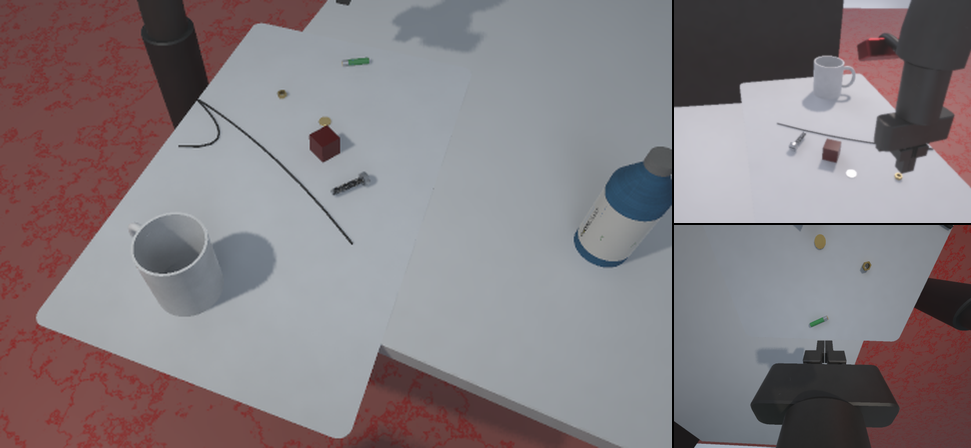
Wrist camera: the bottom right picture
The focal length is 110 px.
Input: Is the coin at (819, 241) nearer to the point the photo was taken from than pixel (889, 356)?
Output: yes
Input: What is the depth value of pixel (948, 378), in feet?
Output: Roughly 5 feet.
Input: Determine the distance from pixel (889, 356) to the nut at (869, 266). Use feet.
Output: Roughly 4 feet in a straight line.
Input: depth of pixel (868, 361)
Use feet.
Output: About 4 feet.
